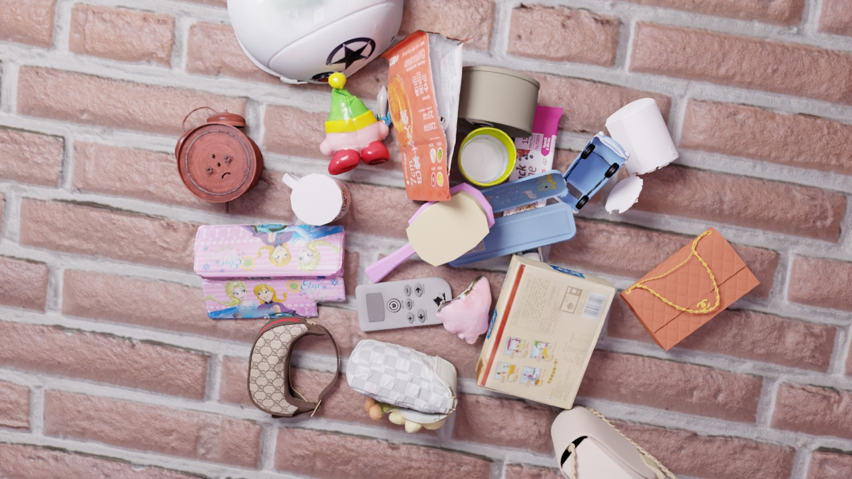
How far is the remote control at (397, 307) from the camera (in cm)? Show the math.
Edge pixels: (356, 306), (452, 296)
Real size parallel to the image plane: about 15.3 cm
Size in the image = sqrt((452 - 356)^2 + (306 - 296)^2) = 97 px
Focal length: about 610 px
Depth = focal length * real size / size in the image = 610 * 15.3 / 97 = 96.2 cm
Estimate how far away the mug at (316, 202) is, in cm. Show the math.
Edge pixels: (290, 199), (351, 199)
Real size parallel to the image plane: about 9.2 cm
Size in the image = 351 - 290 = 61 px
Depth = focal length * real size / size in the image = 610 * 9.2 / 61 = 92.0 cm
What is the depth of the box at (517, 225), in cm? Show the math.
Edge pixels: (447, 263), (576, 231)
Real size parallel to the image plane: about 20.0 cm
Size in the image = sqrt((576 - 447)^2 + (263 - 231)^2) = 133 px
Depth = focal length * real size / size in the image = 610 * 20.0 / 133 = 91.7 cm
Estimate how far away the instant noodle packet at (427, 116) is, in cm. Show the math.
Edge pixels: (422, 31), (416, 200)
Real size parallel to the image plane: about 24.1 cm
Size in the image = sqrt((422 - 416)^2 + (200 - 31)^2) = 169 px
Depth = focal length * real size / size in the image = 610 * 24.1 / 169 = 87.0 cm
